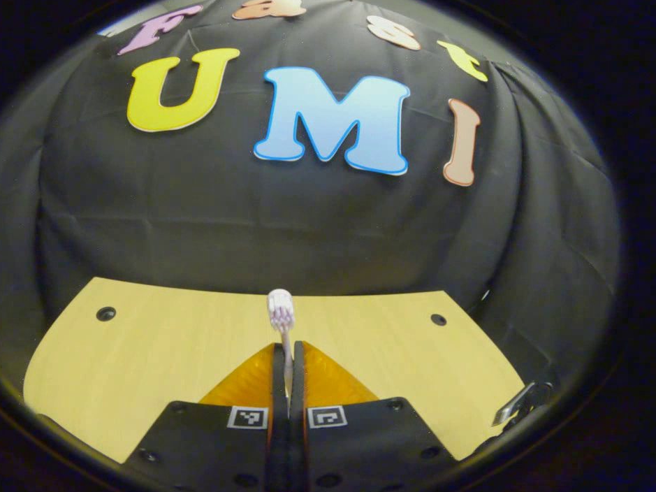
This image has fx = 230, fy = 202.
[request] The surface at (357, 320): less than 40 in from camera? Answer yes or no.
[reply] yes
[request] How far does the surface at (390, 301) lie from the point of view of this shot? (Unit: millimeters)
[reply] Its depth is about 654 mm.
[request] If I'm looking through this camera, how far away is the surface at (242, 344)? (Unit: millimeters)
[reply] It's roughly 385 mm from the lens.
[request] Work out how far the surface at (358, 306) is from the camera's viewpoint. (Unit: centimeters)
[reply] It's about 60.5 cm away.
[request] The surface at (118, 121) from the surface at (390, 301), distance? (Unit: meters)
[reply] Around 0.996 m, point to point.
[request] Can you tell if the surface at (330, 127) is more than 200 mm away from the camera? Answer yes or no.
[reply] yes
